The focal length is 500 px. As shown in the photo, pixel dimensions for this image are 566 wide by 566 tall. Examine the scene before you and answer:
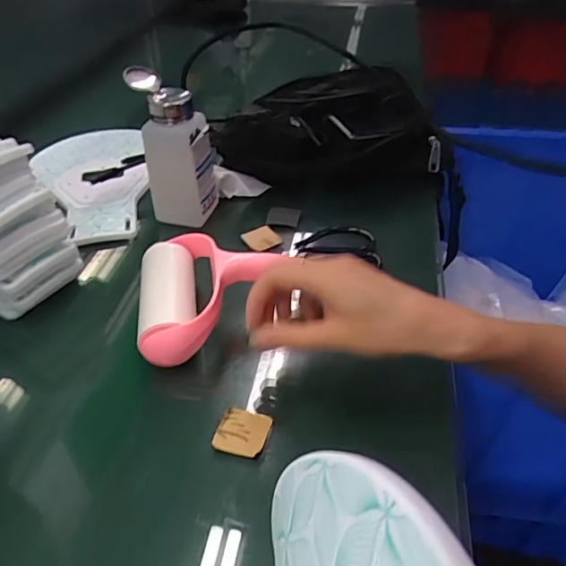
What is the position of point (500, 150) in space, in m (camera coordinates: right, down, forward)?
(0.338, -0.207, 0.775)

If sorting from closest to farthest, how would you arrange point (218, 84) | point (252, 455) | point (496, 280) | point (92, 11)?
point (252, 455)
point (496, 280)
point (92, 11)
point (218, 84)

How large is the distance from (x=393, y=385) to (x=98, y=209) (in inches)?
13.97

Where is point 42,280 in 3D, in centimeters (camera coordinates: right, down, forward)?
(-20.2, -0.2, 41.8)

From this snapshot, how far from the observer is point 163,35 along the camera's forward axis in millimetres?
1289

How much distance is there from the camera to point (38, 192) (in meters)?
0.387

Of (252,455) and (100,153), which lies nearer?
(252,455)

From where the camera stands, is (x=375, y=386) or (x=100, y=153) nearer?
(x=375, y=386)

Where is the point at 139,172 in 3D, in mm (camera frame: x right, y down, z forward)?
(-171, -132, 592)

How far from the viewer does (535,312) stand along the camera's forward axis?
830mm

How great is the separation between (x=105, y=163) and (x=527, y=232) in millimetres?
749

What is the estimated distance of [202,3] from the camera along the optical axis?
1143mm

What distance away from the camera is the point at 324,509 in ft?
0.503

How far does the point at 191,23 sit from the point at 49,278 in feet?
3.162

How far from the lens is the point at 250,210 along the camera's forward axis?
0.570 metres

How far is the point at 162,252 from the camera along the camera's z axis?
0.417m

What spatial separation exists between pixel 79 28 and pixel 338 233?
1287mm

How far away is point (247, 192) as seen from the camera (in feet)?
1.820

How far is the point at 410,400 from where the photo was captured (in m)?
0.381

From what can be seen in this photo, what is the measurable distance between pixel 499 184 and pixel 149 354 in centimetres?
72.8

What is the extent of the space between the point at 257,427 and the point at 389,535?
0.219 metres

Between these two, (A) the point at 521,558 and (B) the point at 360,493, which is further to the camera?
(A) the point at 521,558

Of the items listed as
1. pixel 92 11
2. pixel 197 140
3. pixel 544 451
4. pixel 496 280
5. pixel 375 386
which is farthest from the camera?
pixel 92 11
